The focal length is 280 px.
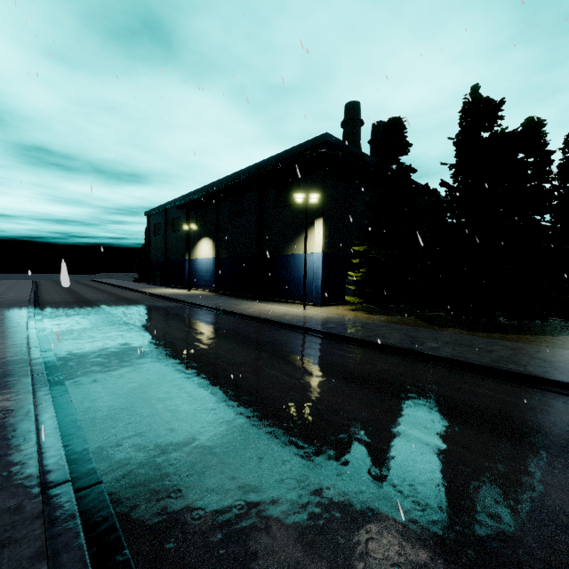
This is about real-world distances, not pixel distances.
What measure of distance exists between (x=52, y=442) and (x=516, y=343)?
56.0 feet

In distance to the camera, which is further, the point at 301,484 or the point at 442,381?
the point at 442,381

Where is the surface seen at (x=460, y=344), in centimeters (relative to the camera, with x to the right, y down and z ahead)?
(802, 273, 1292)

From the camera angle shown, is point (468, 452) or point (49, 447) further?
point (468, 452)

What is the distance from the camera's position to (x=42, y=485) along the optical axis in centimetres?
407

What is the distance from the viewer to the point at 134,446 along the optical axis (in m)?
5.46

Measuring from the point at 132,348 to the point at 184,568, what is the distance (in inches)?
414

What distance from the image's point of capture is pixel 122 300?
101 feet

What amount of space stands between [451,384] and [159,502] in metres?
8.45

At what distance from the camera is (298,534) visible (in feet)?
12.1

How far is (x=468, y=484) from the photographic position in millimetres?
4633

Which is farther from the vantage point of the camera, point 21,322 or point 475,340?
point 21,322

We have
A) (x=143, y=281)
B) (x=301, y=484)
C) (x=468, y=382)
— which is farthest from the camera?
(x=143, y=281)

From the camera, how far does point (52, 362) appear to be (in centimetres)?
1002

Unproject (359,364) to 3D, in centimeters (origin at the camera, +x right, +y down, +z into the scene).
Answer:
(282, 299, 1070)

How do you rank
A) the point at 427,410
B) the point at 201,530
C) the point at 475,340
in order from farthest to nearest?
1. the point at 475,340
2. the point at 427,410
3. the point at 201,530

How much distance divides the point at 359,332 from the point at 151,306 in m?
19.5

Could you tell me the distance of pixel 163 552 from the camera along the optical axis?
343 centimetres

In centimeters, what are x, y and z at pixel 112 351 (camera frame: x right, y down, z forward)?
(-706, 276, 1168)

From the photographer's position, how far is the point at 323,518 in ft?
12.9

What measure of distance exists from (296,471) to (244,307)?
20.2 meters

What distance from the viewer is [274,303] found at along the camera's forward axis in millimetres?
29578

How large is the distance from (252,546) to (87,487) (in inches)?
108
